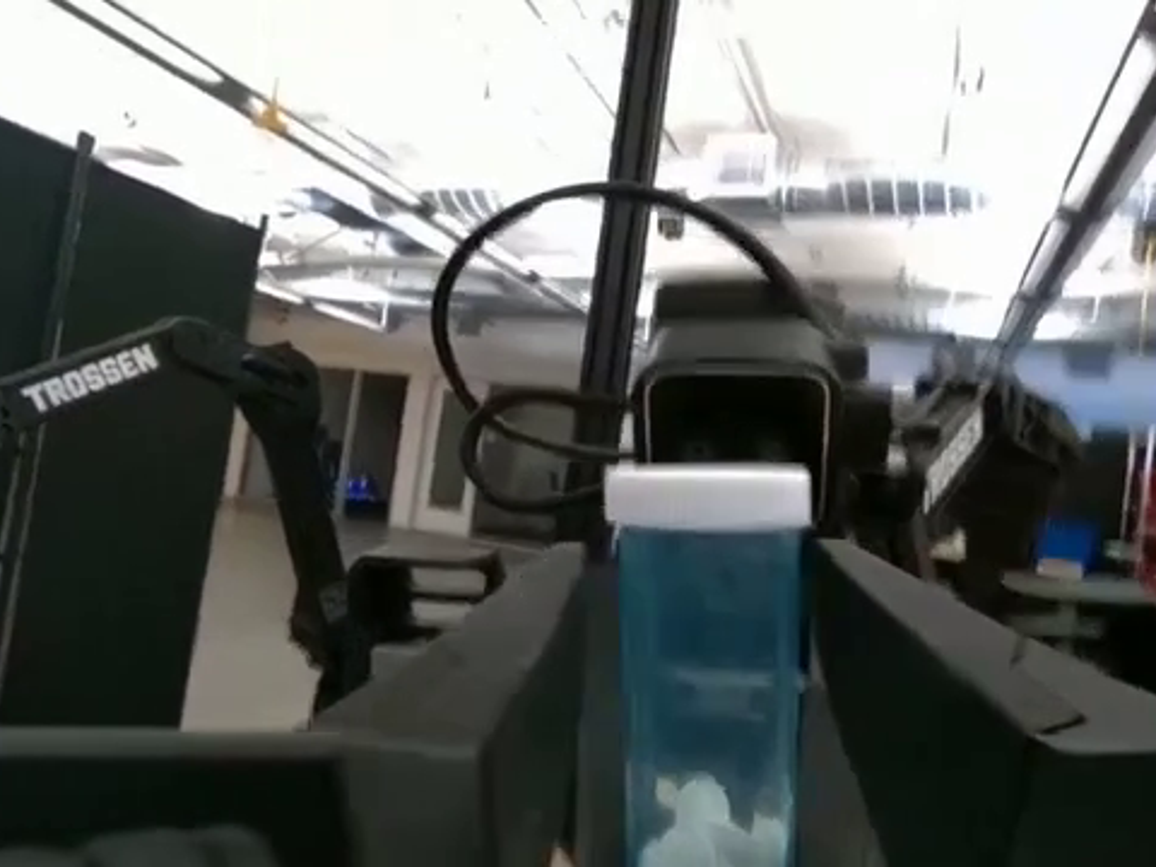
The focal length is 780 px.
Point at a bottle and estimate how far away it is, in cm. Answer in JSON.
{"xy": [709, 675], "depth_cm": 9.5}
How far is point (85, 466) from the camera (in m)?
1.90
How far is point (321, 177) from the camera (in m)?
3.46
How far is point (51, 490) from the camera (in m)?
1.83
